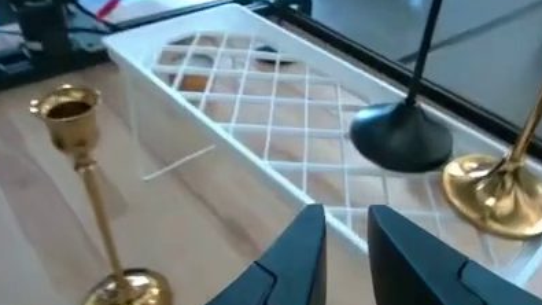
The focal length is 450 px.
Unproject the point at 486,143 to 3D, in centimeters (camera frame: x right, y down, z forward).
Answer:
(14.3, -0.6, 28.6)

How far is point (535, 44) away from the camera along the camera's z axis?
2.785 m

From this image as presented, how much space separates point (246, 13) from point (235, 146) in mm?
195

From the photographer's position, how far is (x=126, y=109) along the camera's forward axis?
57.0cm

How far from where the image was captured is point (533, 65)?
2573 millimetres

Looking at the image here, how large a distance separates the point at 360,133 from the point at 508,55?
2.826 meters

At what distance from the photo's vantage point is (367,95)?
34.0 cm

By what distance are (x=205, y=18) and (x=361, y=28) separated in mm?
2653

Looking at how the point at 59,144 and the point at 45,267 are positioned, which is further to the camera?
the point at 45,267

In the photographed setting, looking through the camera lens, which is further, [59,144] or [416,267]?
[59,144]

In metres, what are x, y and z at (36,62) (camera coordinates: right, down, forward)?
(-0.302, -0.116, 0.610)

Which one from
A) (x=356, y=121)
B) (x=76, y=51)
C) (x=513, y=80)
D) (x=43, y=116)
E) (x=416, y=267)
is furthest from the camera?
(x=513, y=80)

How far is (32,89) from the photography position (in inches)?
23.65

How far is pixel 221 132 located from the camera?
29.4 centimetres

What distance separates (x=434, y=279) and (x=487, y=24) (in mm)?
3457

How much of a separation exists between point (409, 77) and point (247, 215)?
333 millimetres

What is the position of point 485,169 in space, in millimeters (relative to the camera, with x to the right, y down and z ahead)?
(128, 10, 258)

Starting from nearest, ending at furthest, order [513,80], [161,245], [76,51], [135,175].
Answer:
[161,245] < [135,175] < [76,51] < [513,80]

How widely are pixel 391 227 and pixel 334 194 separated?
14.66 inches

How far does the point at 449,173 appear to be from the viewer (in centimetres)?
26.5

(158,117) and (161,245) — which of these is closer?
(161,245)

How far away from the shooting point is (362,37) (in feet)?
9.171

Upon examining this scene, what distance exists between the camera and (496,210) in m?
0.238
